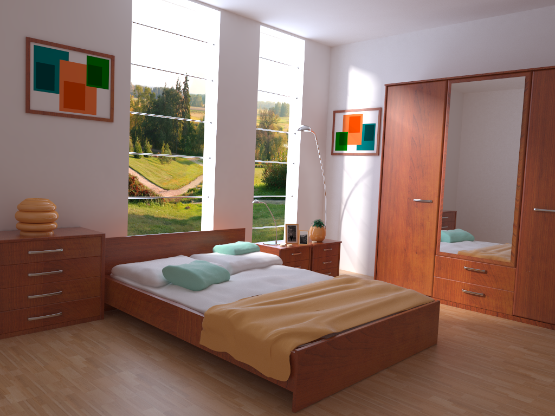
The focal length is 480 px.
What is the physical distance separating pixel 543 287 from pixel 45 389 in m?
3.47

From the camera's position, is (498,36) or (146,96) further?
(146,96)

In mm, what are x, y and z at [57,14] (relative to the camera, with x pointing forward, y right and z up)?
(3435, -1575, 1381)

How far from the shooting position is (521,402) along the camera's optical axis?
95.8 inches

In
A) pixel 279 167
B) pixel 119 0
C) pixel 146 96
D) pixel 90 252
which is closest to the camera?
pixel 90 252

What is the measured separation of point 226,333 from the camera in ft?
8.33

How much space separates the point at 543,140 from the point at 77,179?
356 centimetres

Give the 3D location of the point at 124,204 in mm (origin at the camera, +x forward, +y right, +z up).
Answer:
(3932, -1248, 29)

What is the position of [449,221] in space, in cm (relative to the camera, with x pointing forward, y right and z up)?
(420, 150, -12)

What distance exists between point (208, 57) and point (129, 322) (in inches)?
102

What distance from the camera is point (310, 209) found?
18.4 feet

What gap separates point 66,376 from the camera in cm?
250

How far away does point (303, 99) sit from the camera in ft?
17.6

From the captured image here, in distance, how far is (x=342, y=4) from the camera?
420 centimetres

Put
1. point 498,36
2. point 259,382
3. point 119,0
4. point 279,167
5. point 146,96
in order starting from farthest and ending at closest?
point 279,167 → point 146,96 → point 498,36 → point 119,0 → point 259,382

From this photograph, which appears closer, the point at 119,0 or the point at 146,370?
the point at 146,370

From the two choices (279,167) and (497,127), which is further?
(279,167)

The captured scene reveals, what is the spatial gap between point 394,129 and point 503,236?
1.39 metres

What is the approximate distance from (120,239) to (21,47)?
1.50 metres

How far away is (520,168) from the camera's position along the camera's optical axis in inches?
149

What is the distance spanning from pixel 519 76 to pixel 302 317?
8.80 ft

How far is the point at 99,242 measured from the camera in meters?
3.38

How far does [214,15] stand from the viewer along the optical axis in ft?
14.8
